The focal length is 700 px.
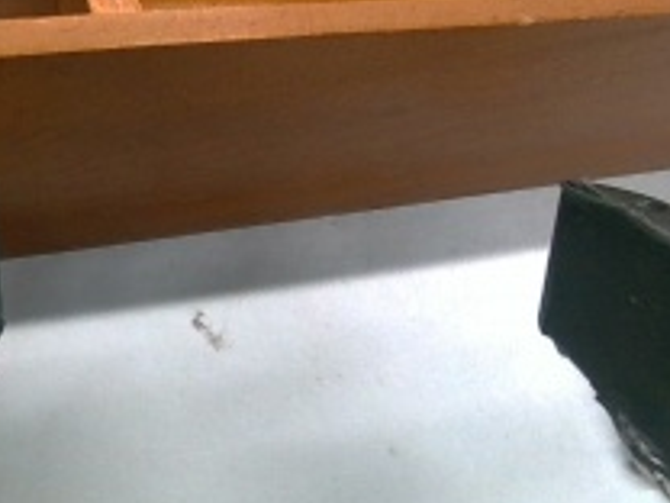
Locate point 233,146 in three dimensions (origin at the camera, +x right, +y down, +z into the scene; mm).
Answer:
(-17, -18, 116)

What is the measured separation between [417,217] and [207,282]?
0.05 metres

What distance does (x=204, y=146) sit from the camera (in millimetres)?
113

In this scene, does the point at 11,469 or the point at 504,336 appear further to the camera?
the point at 504,336

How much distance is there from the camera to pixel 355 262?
14.4 cm

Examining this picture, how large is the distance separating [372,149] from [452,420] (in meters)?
0.05

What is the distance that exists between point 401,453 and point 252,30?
7.5cm

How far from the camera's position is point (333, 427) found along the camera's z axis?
125 mm

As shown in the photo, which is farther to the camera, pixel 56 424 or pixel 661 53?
pixel 661 53

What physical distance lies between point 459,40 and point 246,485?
0.256 ft

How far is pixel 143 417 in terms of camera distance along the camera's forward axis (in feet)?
0.38

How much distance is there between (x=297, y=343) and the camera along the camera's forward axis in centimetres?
13.1

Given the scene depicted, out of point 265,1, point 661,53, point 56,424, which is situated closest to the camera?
point 56,424

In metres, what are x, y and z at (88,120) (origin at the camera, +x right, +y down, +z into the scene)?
(-0.036, -0.019, 0.097)

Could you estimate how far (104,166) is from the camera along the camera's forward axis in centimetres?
10.8

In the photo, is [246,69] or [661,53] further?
[661,53]

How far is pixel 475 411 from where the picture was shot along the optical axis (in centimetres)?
13.5

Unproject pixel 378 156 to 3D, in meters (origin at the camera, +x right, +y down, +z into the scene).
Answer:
(0.008, -0.018, 0.134)

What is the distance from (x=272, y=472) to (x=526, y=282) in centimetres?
6.8

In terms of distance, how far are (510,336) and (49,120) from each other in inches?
3.78

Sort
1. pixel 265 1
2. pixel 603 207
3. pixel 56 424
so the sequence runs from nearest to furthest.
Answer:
pixel 603 207
pixel 56 424
pixel 265 1

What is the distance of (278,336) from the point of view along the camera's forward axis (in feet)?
0.43

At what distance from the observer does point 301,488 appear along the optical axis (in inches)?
4.64
